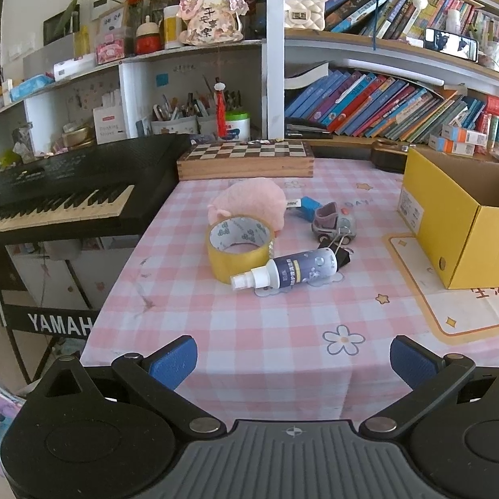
Seen from the camera, the offset of the pink plush located at x=259, y=198 from the bottle located at x=288, y=270 is 1.5 inches left, 3.6 inches up and 2.5 inches forward.
In this picture, the bottle located at x=288, y=270 is positioned, with respect to the yellow box located at x=487, y=227, to the left.
